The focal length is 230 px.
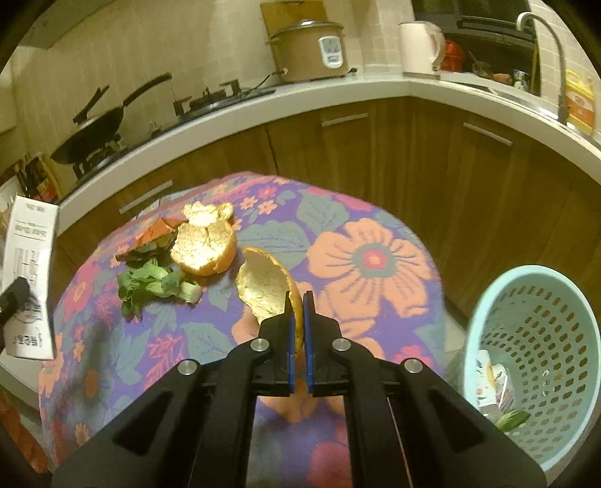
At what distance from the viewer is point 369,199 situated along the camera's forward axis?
727mm

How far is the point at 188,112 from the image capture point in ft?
1.909

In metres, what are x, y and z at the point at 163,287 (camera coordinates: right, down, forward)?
(-0.133, 0.043, 0.196)

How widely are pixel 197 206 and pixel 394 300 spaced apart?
275 mm

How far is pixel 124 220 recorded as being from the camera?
1.341 feet

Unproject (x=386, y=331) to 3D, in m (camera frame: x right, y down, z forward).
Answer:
(0.061, 0.062, 0.148)

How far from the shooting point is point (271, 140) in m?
0.480

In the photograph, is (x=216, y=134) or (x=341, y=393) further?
(x=216, y=134)

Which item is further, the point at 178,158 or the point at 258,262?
the point at 178,158

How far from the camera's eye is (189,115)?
545 mm

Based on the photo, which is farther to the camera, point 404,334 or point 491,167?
point 491,167

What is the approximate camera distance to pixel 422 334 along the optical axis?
140 mm

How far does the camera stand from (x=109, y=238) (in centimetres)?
36.1

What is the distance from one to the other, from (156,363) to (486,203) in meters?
0.748

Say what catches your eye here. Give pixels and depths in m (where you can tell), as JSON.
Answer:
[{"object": "rice cooker", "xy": [308, 49], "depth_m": 0.569}, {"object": "kettle", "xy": [419, 47]}, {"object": "light blue perforated trash basket", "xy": [533, 360]}, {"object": "orange wrapper scrap", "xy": [154, 234], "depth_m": 0.233}]

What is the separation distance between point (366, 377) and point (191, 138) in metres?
0.477

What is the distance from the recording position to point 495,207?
0.451m

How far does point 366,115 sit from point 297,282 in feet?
1.772
